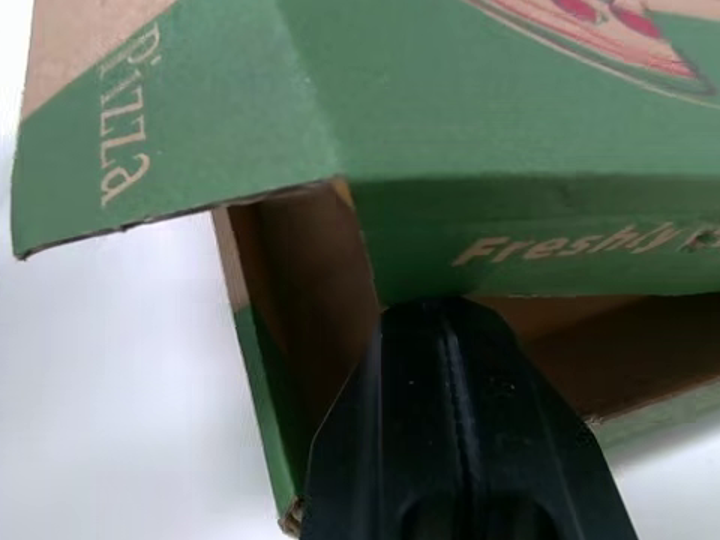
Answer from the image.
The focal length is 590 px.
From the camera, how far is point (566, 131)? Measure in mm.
66 mm.

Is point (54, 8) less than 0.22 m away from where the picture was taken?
Yes.

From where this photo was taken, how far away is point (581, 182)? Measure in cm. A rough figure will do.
6 cm.

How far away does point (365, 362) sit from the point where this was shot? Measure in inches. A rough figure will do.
3 in.

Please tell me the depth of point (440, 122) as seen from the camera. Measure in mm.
61 mm.

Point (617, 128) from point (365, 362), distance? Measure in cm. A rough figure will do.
4 cm.

